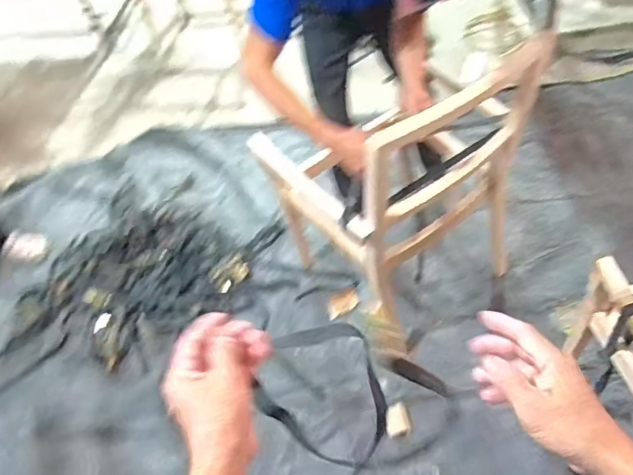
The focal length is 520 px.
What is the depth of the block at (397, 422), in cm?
152.3
